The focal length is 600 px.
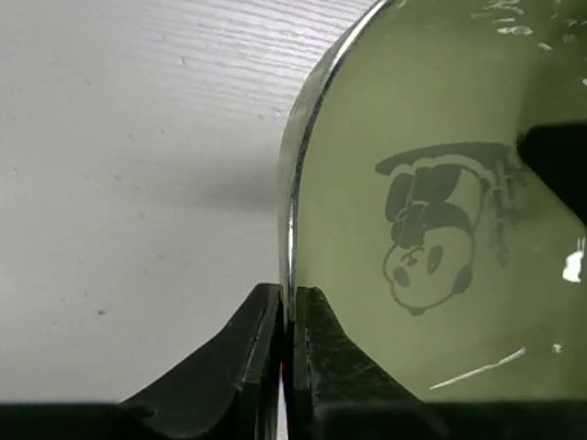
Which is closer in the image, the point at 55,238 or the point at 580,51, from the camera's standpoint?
the point at 580,51

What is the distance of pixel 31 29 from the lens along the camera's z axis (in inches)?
10.38

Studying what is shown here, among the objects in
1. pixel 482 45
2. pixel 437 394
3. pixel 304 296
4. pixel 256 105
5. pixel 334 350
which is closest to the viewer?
pixel 334 350

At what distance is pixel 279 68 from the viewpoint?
290mm

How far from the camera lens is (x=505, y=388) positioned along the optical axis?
18.4cm

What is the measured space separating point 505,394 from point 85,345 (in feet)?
0.61

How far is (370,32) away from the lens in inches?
5.62

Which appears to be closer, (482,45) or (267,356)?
(267,356)

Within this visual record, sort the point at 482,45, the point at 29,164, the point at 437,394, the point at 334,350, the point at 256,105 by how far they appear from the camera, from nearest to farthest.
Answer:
the point at 334,350
the point at 482,45
the point at 437,394
the point at 29,164
the point at 256,105

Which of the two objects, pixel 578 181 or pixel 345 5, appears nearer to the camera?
pixel 578 181

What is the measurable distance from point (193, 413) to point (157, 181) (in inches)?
8.54

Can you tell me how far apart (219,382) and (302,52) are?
232mm

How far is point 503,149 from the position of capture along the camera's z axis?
0.17 m

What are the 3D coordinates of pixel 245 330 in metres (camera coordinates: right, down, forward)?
(-0.009, 0.020, 0.111)

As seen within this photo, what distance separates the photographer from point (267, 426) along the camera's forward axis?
93 millimetres

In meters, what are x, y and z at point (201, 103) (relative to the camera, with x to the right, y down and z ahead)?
(-0.043, -0.054, 0.282)

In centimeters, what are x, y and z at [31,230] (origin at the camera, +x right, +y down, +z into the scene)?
(-11.6, 0.5, 26.8)

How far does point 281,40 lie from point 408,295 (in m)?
0.17

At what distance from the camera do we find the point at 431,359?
0.574 feet

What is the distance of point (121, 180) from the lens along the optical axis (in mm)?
276

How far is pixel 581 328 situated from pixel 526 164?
5.6cm

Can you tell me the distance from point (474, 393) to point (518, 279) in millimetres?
38

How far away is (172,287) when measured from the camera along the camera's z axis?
284 millimetres
